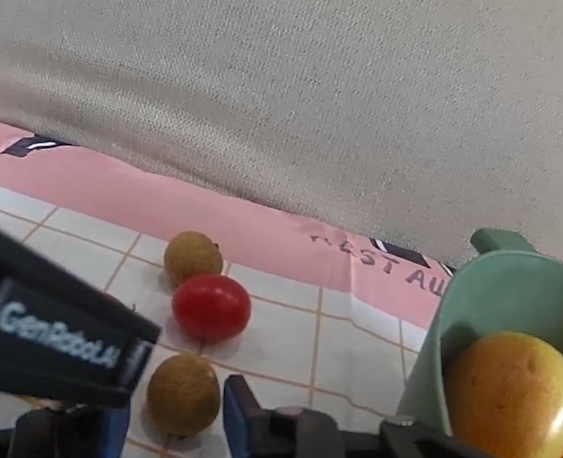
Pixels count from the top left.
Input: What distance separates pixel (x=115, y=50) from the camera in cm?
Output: Around 33.7 cm.
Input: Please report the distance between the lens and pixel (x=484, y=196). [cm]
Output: Around 36.1 cm.
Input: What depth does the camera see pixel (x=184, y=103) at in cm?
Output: Around 34.7 cm.
